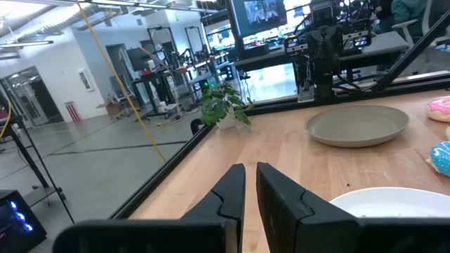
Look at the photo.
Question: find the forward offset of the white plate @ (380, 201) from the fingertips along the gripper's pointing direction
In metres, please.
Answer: 0.149 metres.

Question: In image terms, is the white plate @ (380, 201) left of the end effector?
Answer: No.

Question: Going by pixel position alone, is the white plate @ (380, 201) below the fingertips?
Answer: Yes.

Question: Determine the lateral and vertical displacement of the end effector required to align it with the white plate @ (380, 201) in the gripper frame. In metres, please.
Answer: 0.190 metres to the right and 0.134 metres down.

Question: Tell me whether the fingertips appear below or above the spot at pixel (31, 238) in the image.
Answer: Above.

